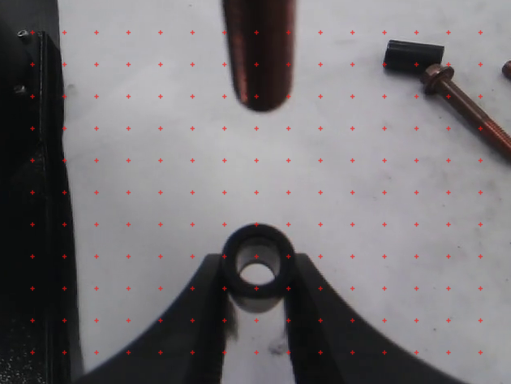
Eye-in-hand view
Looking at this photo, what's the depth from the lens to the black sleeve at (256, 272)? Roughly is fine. Approximately 0.20 m.
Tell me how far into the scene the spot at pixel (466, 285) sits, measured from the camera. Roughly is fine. About 0.19 m from the camera.
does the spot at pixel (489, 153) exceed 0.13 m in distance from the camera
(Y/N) Y
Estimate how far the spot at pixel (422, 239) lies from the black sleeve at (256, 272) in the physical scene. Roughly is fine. That's roughly 0.08 m.
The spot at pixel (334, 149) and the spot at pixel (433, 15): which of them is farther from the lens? The spot at pixel (433, 15), by depth.
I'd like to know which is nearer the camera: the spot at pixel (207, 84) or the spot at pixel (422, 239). The spot at pixel (422, 239) sits closer.
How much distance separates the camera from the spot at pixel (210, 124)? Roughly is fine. Roughly 0.26 m.
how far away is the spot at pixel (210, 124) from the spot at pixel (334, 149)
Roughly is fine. Roughly 0.08 m in a straight line.
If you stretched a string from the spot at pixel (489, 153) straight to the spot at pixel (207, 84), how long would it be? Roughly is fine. Roughly 0.18 m.
